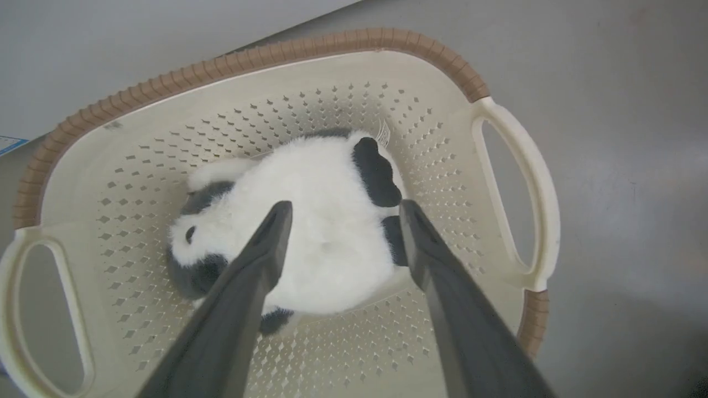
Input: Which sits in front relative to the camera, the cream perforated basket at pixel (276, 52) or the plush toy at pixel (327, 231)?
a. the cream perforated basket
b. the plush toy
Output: a
